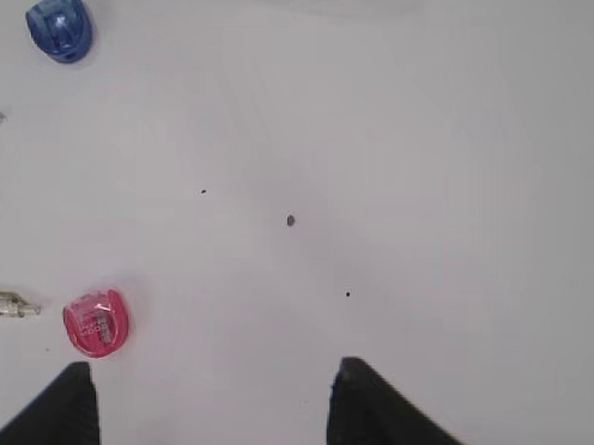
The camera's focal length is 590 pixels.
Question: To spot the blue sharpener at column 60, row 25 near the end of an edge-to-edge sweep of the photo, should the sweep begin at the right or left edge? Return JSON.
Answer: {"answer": "right"}

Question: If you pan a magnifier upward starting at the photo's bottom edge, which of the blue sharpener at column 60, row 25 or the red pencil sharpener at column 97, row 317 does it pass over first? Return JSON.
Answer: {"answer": "the red pencil sharpener"}

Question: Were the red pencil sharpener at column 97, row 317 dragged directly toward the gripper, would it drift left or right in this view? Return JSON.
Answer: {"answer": "right"}

